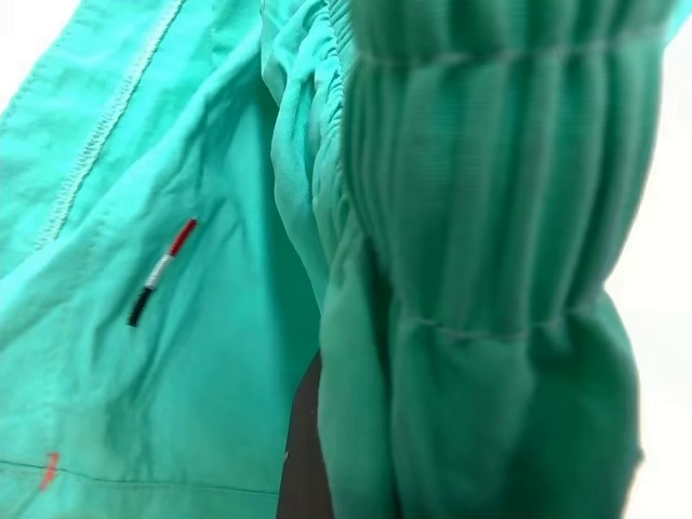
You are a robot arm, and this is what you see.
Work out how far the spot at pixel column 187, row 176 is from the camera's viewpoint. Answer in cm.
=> 14.2 centimeters
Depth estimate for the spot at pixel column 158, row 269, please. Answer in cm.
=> 13.1 centimeters
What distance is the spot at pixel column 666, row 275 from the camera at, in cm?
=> 28.0 centimeters
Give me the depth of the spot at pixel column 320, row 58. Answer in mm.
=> 110 millimeters
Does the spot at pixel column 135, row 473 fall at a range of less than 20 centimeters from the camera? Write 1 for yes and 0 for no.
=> 1
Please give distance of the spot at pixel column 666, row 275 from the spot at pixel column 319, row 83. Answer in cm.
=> 28.5 centimeters
